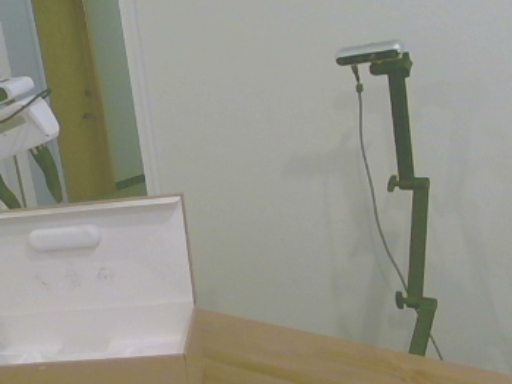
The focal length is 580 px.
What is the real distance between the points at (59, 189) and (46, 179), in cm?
3.0
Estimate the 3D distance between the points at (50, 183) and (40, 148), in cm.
5.9
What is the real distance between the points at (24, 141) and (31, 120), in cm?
3.9
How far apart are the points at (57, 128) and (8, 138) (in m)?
0.082
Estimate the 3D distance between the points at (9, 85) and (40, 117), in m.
0.063
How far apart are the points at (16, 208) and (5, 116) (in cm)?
16.5
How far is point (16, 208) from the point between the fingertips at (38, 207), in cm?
4.1
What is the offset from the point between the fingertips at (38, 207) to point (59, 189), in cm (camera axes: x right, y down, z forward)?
3.9, -2.8, -2.2
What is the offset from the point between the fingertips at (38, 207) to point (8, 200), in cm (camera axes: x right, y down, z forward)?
-5.2, -1.2, 0.1
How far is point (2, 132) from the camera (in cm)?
90.4
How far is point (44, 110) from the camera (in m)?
0.883
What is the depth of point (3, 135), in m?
0.906
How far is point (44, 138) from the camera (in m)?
0.883
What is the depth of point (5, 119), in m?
0.895
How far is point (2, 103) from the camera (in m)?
0.864
